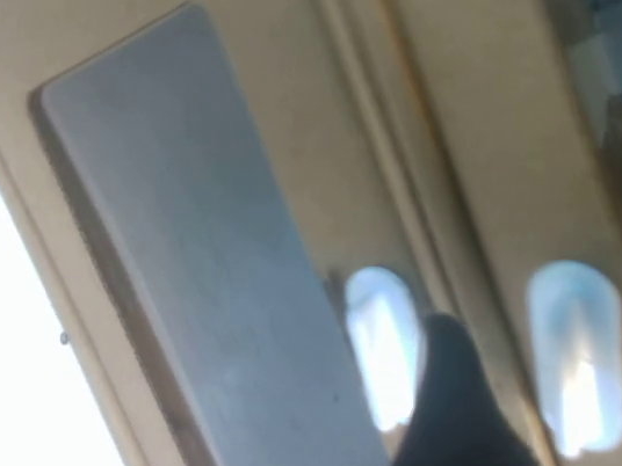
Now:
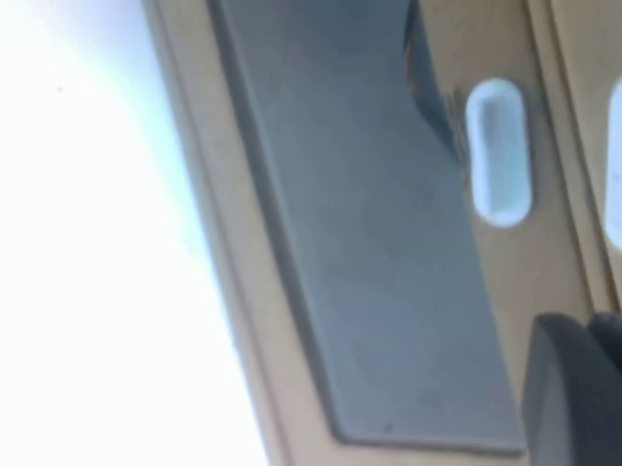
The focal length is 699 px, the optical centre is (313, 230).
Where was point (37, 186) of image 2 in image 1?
out of view
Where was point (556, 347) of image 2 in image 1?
on the gripper
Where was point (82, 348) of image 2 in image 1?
out of view
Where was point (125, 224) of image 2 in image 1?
out of view
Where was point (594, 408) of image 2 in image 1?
on the gripper
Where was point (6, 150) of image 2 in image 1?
out of view
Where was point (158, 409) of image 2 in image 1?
out of view
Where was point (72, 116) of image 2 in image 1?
out of view
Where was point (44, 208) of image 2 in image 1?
out of view
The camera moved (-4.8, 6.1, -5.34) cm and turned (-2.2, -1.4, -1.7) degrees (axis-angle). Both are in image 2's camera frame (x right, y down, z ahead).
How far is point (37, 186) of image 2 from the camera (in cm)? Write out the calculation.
Same point in image 1: out of view, so can't triangulate
Depth ≈ 22.7 cm
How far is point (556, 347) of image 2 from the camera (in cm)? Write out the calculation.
Same point in image 1: it moves with the camera, so can't triangulate
Depth ≈ 10.2 cm
